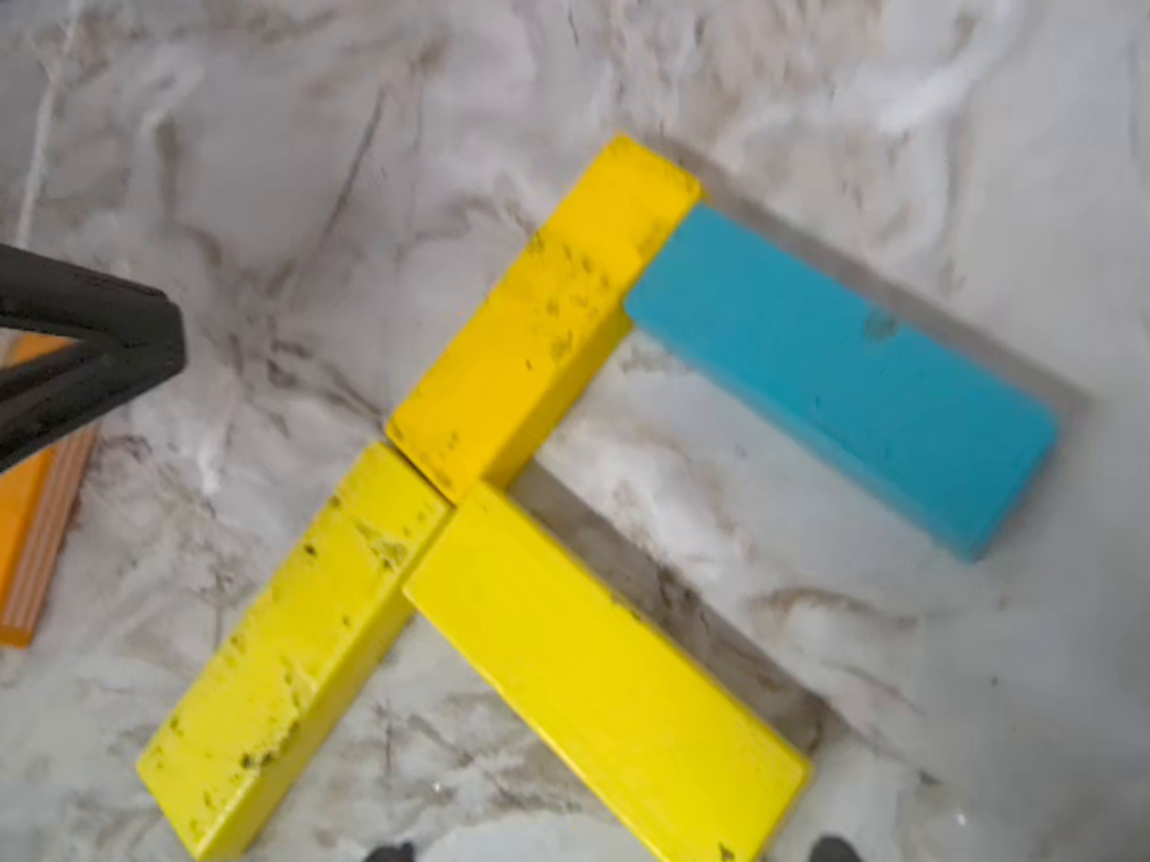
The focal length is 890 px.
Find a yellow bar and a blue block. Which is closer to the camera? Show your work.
Yellow bar: pixel (325, 618), depth ≈ 20.1 cm
Blue block: pixel (899, 409), depth ≈ 17.4 cm
Compare the depths: 17.4 < 20.1
Closer: blue block
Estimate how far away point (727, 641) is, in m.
0.18
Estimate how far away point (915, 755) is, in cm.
16.6
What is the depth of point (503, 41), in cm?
26.5
